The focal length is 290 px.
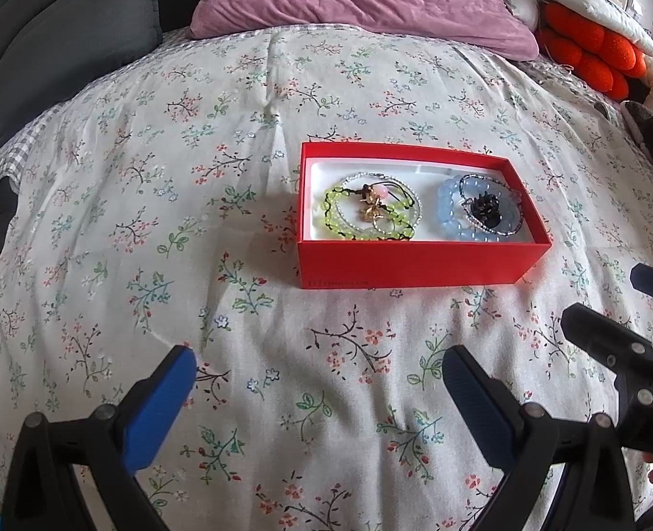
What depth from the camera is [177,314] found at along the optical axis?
7.42 inches

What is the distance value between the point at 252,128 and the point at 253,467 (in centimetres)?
31.0

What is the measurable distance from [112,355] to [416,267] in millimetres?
228

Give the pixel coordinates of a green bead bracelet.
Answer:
(330,204)

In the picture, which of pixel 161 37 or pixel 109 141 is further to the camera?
pixel 161 37

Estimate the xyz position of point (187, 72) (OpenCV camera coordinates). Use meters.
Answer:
(-0.200, -0.283, 0.328)

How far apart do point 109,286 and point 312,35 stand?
1.486 ft

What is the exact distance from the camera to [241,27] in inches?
17.07

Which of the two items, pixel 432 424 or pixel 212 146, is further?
pixel 212 146

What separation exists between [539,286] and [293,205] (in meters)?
0.225

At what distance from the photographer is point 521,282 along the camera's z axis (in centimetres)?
21.0

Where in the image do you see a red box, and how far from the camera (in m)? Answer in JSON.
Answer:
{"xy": [421, 262], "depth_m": 0.179}

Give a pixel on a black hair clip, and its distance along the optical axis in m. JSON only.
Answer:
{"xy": [485, 209], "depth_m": 0.193}

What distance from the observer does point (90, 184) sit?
0.289m

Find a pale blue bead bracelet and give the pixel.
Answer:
[449,214]

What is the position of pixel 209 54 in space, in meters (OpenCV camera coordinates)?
(-0.180, -0.330, 0.346)

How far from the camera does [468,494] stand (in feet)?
0.427

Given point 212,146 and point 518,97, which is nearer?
point 212,146

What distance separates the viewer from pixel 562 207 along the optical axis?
25.0 cm

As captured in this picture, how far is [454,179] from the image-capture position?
0.207 metres

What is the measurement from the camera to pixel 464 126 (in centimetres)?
30.4
